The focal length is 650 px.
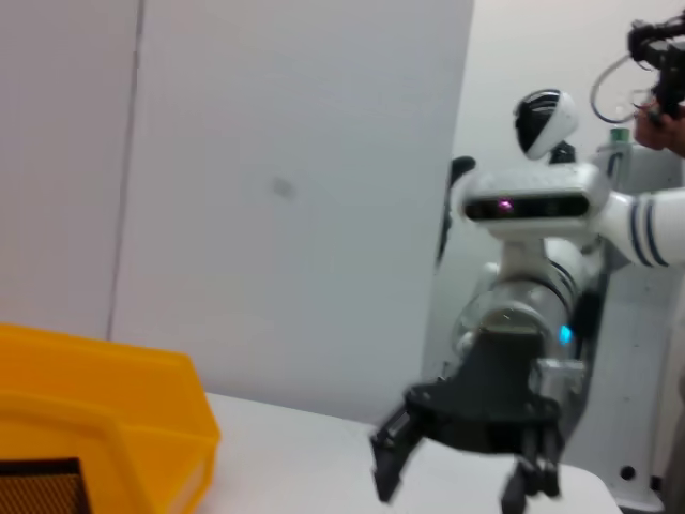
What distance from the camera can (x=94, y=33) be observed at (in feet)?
2.60

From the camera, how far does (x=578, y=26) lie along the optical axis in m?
2.33

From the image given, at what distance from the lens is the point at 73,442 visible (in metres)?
0.39

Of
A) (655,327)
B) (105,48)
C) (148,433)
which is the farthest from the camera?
(655,327)

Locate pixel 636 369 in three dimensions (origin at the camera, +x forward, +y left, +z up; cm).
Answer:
(183.6, -83.9, -30.8)

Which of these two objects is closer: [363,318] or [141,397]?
[141,397]

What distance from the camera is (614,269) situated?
6.011ft

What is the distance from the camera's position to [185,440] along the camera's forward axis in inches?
19.91

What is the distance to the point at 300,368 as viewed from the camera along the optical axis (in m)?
0.83

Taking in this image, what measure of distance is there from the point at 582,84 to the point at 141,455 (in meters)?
2.26

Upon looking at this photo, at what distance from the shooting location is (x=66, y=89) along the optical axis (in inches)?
31.45

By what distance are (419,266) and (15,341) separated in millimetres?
465

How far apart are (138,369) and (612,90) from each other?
2248 mm

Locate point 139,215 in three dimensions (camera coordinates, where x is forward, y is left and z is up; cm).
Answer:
(81.7, 24.4, 5.5)

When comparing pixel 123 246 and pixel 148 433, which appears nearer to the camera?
pixel 148 433

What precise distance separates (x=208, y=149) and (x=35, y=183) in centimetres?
21.6

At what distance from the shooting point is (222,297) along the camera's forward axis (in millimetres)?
822

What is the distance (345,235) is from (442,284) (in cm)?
177.6

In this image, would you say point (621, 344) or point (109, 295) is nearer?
point (109, 295)

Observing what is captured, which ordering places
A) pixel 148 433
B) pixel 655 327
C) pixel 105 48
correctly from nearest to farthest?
pixel 148 433 < pixel 105 48 < pixel 655 327

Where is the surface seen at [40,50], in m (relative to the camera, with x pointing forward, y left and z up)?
(0.794, 0.356, 0.252)

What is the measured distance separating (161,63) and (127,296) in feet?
0.95

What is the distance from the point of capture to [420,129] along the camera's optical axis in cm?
79.8
